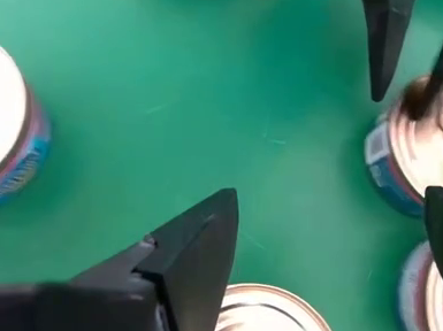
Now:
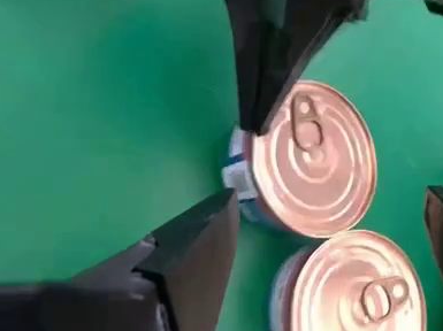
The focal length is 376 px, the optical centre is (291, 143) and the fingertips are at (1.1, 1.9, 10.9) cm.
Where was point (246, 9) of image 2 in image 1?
[378, 3]
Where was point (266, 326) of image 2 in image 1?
[394, 310]
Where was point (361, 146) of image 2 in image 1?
out of view
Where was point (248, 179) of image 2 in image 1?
[388, 157]
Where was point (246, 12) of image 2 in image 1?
[378, 5]
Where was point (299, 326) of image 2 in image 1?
[434, 311]
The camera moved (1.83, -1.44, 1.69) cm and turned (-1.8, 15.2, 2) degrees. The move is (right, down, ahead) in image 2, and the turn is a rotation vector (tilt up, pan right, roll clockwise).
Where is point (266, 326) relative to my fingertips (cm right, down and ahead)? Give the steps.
Same point in image 1: (394, 310)
Lens distortion: small
Corrected for the turn = (394, 310) rotated by (1.8, -15.2, -2) degrees = (296, 288)
Parallax in y = 288 - 326 = -38 px
Pixels from centre = 288 - 143 = 145 px
Depth = (focal length * move down - pixels from centre * move ahead) / parallax = (376 * (-1.44) - 145 * 1.69) / (-38) = (-541.44 - 245.05) / (-38) = -786.49 / (-38) = 20.7 cm
Right of the camera = (x - centre x) * depth / focal length = (266 - 291) * 20.7 / 376 = -1.4 cm
Down from the camera = (y - centre y) * depth / focal length = (326 - 143) * 20.7 / 376 = 10.1 cm
From the fingertips = (right, down, depth) - fingertips = (-1.4, 10.1, 20.7) - (1.1, 1.9, 10.9) = (-2.5, 8.2, 9.8) cm
Between the fingers? no
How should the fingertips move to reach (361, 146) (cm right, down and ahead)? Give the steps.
Same point in image 1: out of view, so can't triangulate
Depth ≈ 22.1 cm
Right of the camera = (x - centre x) * depth / focal length = (361 - 291) * 22.1 / 376 = 4.1 cm
Down from the camera = (y - centre y) * depth / focal length = (146 - 143) * 22.1 / 376 = 0.2 cm
From the fingertips = (right, down, depth) - fingertips = (4.1, 0.2, 22.1) - (1.1, 1.9, 10.9) = (3.0, -1.7, 11.2) cm
Between the fingers? no
